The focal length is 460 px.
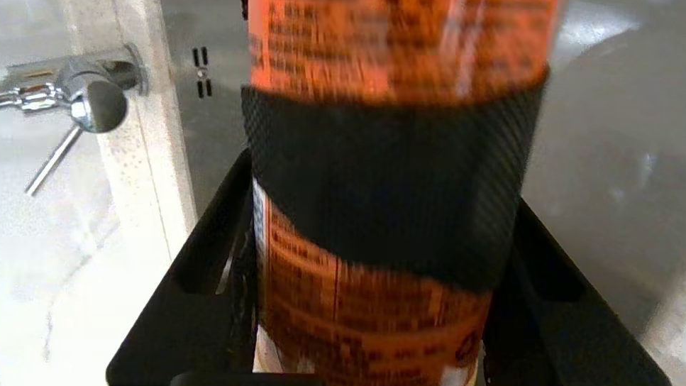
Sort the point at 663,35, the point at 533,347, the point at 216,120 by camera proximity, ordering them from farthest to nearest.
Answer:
the point at 216,120, the point at 663,35, the point at 533,347

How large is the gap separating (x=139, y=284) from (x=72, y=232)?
5.18 inches

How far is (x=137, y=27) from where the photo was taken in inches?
15.63

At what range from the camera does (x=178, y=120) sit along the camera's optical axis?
17.12 inches

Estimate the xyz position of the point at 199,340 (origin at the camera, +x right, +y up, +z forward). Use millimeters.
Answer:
(-25, -26, 81)

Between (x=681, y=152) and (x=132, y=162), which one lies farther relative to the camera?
(x=132, y=162)

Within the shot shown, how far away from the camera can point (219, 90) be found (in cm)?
44.4

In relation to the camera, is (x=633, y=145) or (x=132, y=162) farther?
(x=132, y=162)

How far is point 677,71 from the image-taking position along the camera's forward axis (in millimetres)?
310

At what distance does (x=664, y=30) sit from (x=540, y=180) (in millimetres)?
148

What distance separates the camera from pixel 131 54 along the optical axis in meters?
0.41

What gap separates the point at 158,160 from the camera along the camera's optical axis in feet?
1.64

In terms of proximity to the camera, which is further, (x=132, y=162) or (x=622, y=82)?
(x=132, y=162)

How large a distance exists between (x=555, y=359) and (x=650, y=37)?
1.046 ft

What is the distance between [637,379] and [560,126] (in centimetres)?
34.3

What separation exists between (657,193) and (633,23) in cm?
12.4

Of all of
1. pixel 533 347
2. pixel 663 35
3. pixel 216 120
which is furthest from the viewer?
pixel 216 120

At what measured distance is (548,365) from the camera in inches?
3.20

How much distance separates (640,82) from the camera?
329mm

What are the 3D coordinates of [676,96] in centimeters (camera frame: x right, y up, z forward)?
(22.4, 6.5, 31.6)

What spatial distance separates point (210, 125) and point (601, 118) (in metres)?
0.34

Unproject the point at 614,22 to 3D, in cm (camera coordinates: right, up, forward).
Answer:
(19.0, 12.0, 32.6)

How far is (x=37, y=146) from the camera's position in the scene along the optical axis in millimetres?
458
